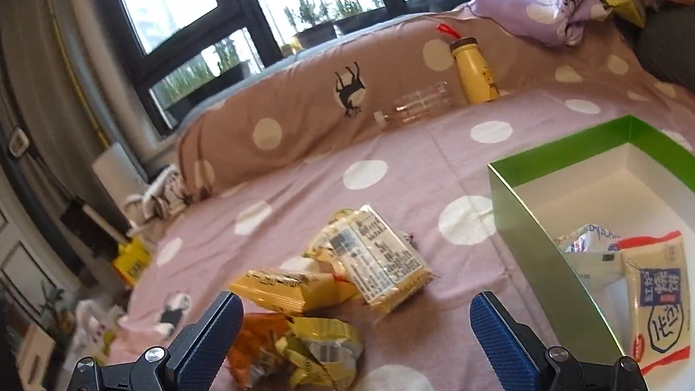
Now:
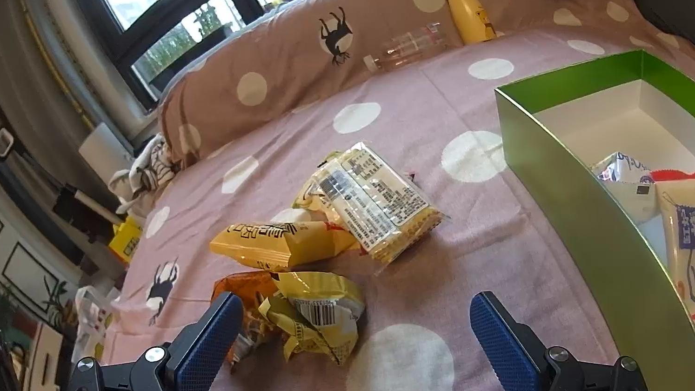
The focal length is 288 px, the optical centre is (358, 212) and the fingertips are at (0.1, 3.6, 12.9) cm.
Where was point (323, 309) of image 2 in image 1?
[329, 349]
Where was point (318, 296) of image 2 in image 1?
[326, 338]
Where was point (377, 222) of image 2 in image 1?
[378, 278]
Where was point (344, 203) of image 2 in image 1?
[350, 259]
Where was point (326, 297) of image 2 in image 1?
[332, 339]
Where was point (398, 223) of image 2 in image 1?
[396, 281]
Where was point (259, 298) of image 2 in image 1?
[272, 335]
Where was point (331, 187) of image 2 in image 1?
[339, 244]
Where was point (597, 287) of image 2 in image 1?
[564, 340]
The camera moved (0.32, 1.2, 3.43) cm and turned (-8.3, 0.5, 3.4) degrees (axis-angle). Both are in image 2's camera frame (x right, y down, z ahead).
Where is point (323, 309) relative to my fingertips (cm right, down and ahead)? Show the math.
Match in image 1: (329, 349)
Lens distortion: small
Without the rotation = (329, 349) rotated by (8.3, -0.5, -3.4) degrees = (335, 302)
Parallax in x = 335 - 323 = 12 px
Pixels from centre = 335 - 358 = -23 px
Depth = (focal length · move right - pixels from centre · move ahead) / parallax = (288 · 0.32 - (-23) · 3.43) / 12 = (92.16 - (-78.89)) / 12 = 171.05 / 12 = 14.3 cm
Right of the camera ≈ -1.8 cm
Down from the camera ≈ 5.0 cm
Offset = (right, down, depth) - fingertips = (-1.8, 5.0, 14.3) - (0.1, 3.6, 12.9) = (-1.9, 1.4, 1.4) cm
If I closed now, would that point be between the fingertips? maybe
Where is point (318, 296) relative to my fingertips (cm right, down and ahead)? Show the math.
Match in image 1: (326, 338)
Lens distortion: small
Without the rotation = (326, 338) rotated by (8.3, -0.5, -3.4) degrees = (331, 293)
Parallax in x = 331 - 318 = 13 px
Pixels from centre = 331 - 358 = -27 px
Depth = (focal length · move right - pixels from centre · move ahead) / parallax = (288 · 0.32 - (-27) · 3.43) / 13 = (92.16 - (-92.61)) / 13 = 184.77 / 13 = 14.2 cm
Right of the camera ≈ -2.0 cm
Down from the camera ≈ 4.3 cm
Offset = (right, down, depth) - fingertips = (-2.0, 4.3, 14.2) - (0.1, 3.6, 12.9) = (-2.1, 0.7, 1.3) cm
If I closed now, would that point be between the fingertips? maybe
